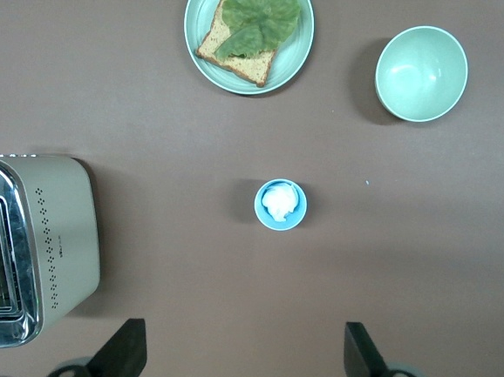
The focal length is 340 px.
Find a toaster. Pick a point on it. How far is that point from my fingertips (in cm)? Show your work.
Where the fingertips would meet: at (245, 340), depth ≈ 16.4 cm
Toaster: at (42, 248), depth ≈ 43.5 cm
Forward = object depth - fingertip depth = 43.5 - 16.4 = 27.1 cm
Right of the fingertips ≈ -28.1 cm
Down from the fingertips ≈ -1.6 cm
Distance = √(forward² + right² + down²) = √(27.1² + (-28.1)² + (-1.6)²) = 39.1 cm
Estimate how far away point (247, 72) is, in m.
0.520
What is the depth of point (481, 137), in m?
0.554
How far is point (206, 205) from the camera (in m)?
0.581
